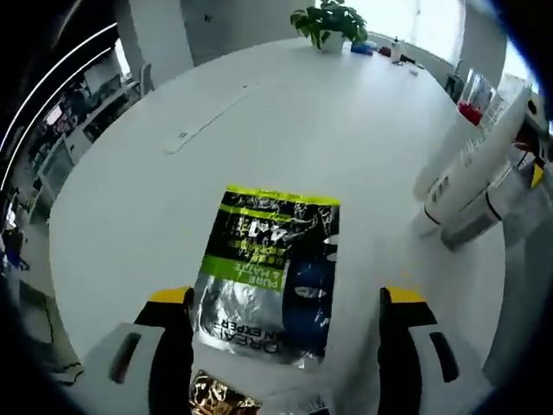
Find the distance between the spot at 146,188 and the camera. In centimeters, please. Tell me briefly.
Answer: The spot at 146,188 lies at roughly 21.7 cm from the camera.
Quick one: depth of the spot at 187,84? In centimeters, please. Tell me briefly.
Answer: The distance from the camera to the spot at 187,84 is 47.3 cm.
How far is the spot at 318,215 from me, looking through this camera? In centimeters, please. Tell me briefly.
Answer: The spot at 318,215 is at a depth of 17.2 cm.
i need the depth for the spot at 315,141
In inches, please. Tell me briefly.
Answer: From the lens, the spot at 315,141 is about 9.2 in away.
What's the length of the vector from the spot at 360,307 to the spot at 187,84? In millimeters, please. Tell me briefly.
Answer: As the crow flies, the spot at 360,307 to the spot at 187,84 is 732 mm.
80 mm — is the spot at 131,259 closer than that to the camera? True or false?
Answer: False.
